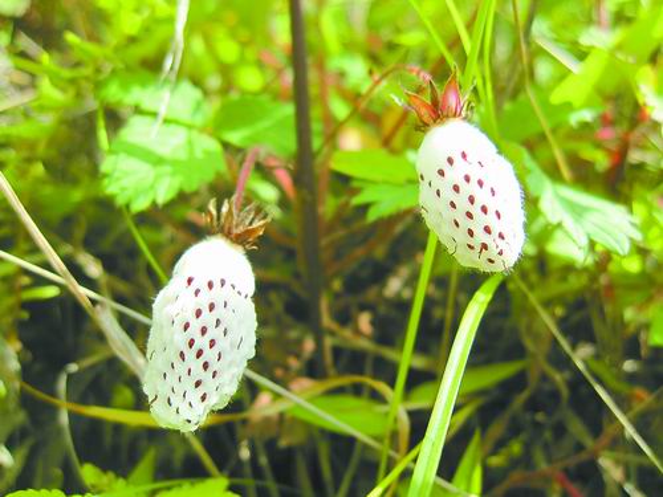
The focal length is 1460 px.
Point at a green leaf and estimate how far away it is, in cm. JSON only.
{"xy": [578, 210], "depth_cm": 16.6}
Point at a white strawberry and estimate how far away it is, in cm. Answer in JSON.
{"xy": [204, 326], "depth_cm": 13.7}
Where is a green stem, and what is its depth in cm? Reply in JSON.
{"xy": [409, 349], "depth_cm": 15.6}
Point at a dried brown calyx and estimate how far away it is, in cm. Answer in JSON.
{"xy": [439, 104], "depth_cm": 14.3}
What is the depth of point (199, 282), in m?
0.139
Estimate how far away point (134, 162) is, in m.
0.171
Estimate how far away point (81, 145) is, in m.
0.206
